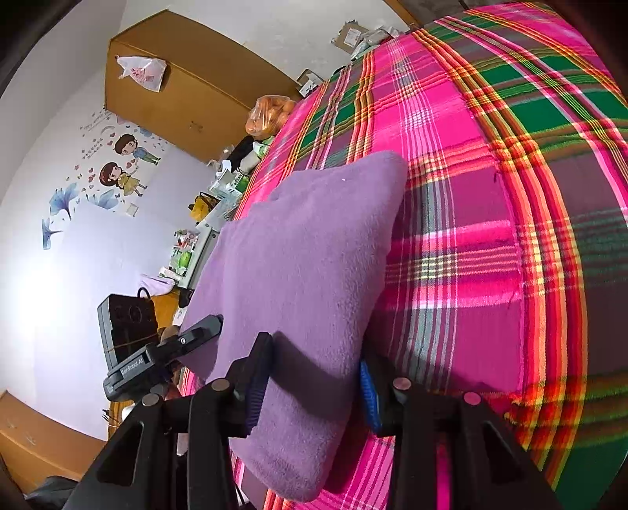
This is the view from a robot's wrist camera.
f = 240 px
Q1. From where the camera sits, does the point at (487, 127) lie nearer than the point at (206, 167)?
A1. Yes

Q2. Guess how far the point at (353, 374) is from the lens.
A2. 9.8 cm

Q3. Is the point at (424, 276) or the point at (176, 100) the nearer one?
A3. The point at (424, 276)

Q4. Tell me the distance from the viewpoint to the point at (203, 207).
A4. 152.7 cm

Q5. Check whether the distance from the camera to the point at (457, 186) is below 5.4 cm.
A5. No

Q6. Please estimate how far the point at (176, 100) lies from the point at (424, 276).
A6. 177.4 cm

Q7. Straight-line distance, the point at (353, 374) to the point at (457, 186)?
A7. 11.4 cm

